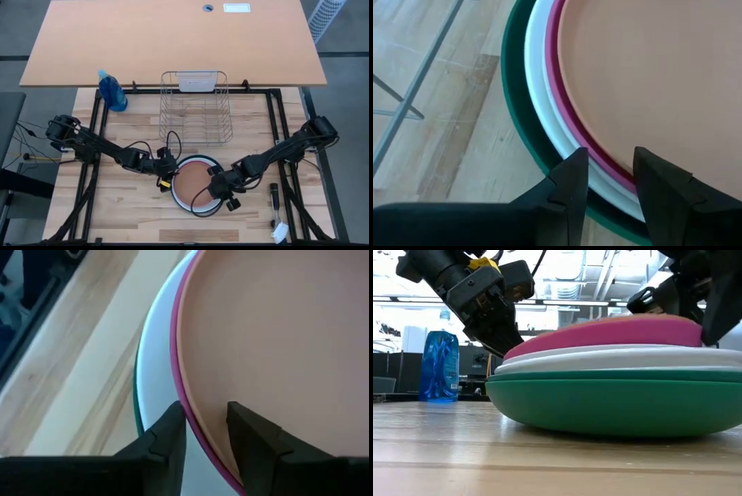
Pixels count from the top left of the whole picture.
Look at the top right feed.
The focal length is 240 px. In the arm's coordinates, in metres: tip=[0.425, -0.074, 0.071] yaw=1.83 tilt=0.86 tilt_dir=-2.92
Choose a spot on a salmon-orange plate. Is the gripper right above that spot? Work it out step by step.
Salmon-orange plate: pixel (695, 71)
Spot straight below the gripper: (609, 161)
Error right in the image: about 0.054 m
Error up in the image: about 0.054 m
Image right, in the arm's axes = (cos(yaw), sin(yaw)) = (cos(1.83), sin(1.83)) = (-0.256, 0.967)
Image up, in the arm's axes = (-sin(yaw), cos(yaw)) = (-0.967, -0.256)
Move = error right * image right + error up * image up = 0.054 * (-0.256, 0.967) + 0.054 * (-0.967, -0.256) = (-0.066, 0.038) m
Target = tip + move = (0.425, -0.074) + (-0.066, 0.038) = (0.359, -0.036) m
Length of the move = sqrt((-0.066)^2 + 0.038^2) = 0.076 m
Lined up (within 0.02 m)? 0.076 >= 0.02, so no
